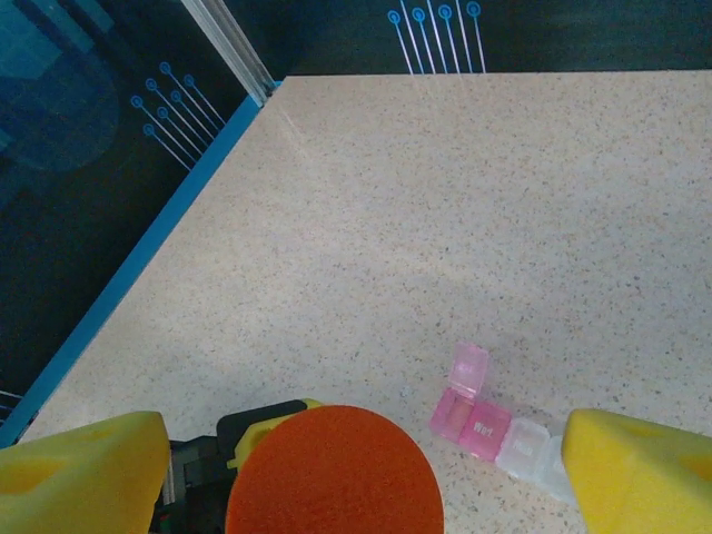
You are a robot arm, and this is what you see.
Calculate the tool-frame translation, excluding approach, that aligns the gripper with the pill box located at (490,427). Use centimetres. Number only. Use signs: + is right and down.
(9.8, 17.9)
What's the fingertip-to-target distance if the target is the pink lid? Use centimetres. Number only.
26.7
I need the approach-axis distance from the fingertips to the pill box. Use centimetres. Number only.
17.4
